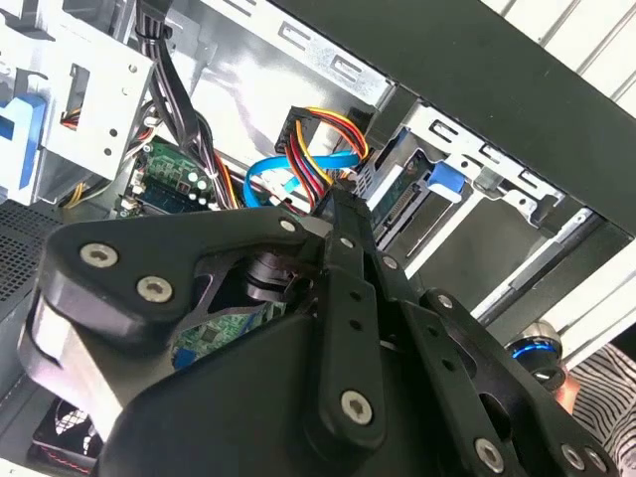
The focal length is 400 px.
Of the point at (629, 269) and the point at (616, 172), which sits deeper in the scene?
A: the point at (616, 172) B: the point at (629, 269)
B
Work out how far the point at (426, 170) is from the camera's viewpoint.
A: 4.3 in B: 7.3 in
B
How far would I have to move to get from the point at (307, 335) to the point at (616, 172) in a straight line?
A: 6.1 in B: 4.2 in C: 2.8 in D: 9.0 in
A
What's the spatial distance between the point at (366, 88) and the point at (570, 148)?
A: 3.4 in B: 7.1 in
A
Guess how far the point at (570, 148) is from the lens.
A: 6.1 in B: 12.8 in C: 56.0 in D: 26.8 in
A
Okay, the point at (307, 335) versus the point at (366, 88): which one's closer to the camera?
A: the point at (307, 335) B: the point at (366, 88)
A
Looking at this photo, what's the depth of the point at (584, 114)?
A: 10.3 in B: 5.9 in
B
